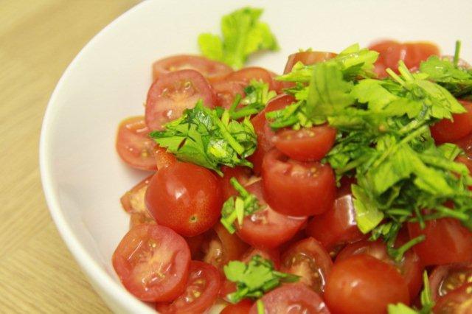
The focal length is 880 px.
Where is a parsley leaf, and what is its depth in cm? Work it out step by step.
Pixel: (238, 37)
Endpoints: (202, 52), (268, 26)
Size in pixels = √((268 − 202)² + (52 − 26)²) = 71 px
Actual size ≈ 2.8 cm
Depth = focal length × actual size ÷ size in pixels = 880 × 2.8 ÷ 71 = 34.7 cm
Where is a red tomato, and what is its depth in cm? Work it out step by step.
Pixel: (190, 64)
Endpoints: (153, 65), (231, 68)
Size in pixels = √((231 − 153)² + (68 − 65)²) = 78 px
Actual size ≈ 3.0 cm
Depth = focal length × actual size ÷ size in pixels = 880 × 3.0 ÷ 78 = 33.8 cm
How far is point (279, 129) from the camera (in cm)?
27.0
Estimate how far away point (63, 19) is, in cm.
39.7
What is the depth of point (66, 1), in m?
0.404
